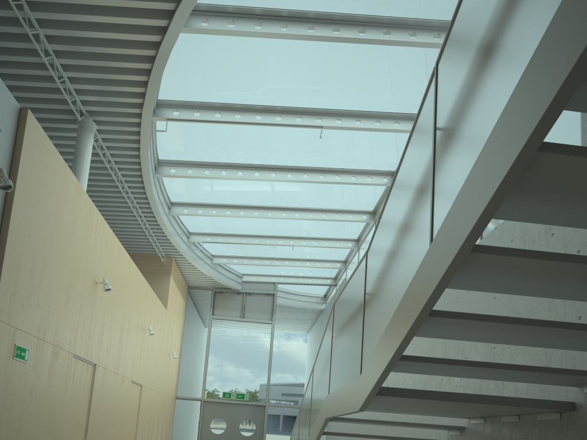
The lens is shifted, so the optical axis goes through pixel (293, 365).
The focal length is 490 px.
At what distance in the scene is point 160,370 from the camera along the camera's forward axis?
12135 mm

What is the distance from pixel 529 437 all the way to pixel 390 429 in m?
4.19

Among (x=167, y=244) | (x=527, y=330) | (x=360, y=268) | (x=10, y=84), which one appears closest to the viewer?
(x=527, y=330)

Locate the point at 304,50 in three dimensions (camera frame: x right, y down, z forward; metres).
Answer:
(0.14, -3.94, 6.08)

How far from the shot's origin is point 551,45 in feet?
4.57

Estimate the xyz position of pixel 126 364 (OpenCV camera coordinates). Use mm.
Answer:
(-3056, -19, 8937)

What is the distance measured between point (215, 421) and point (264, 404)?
1586 mm

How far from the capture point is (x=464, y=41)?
212 centimetres

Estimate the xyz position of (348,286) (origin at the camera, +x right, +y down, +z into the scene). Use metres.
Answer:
(0.51, -0.73, 4.49)

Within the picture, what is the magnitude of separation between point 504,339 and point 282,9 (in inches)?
190

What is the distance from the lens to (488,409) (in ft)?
12.7

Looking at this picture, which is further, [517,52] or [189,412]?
[189,412]

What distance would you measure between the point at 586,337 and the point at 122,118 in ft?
21.3

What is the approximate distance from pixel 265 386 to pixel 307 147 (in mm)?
8295

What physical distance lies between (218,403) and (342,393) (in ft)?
36.8

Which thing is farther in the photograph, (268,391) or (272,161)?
(268,391)

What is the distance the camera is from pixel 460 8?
2.21m

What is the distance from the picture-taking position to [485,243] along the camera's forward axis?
5.21 metres

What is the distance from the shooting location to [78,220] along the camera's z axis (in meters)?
6.10

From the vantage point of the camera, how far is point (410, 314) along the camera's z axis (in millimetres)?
2509

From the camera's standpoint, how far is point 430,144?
2470mm

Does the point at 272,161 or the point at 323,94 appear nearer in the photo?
the point at 323,94

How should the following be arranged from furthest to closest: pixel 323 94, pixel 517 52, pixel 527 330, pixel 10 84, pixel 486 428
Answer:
pixel 323 94
pixel 10 84
pixel 486 428
pixel 527 330
pixel 517 52
